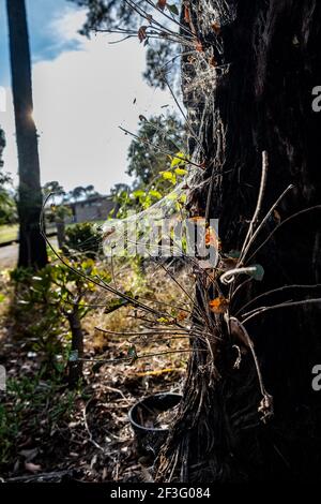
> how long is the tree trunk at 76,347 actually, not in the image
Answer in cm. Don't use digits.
Forty-four centimetres.
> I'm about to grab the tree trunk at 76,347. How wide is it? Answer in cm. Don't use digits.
Six centimetres.
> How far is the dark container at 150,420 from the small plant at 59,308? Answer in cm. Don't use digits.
Ninety centimetres.
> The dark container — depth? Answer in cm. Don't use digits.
Two hundred fifty-one centimetres.
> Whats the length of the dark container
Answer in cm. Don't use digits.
Twenty-seven centimetres.
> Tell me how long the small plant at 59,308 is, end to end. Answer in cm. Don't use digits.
Seventy-two centimetres.
